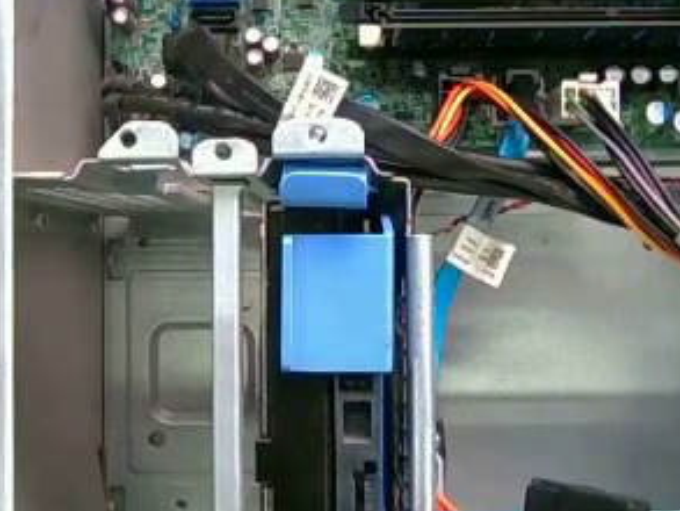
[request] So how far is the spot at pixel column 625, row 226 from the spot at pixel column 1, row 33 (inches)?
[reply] 7 inches
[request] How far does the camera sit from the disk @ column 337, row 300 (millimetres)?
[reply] About 174 millimetres.
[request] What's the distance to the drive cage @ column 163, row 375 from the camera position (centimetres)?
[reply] The depth is 33 centimetres.
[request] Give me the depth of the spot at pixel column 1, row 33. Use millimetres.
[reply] Its depth is about 164 millimetres.
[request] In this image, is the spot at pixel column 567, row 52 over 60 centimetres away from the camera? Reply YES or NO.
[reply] NO
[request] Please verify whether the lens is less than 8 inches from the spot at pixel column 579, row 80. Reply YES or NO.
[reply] NO
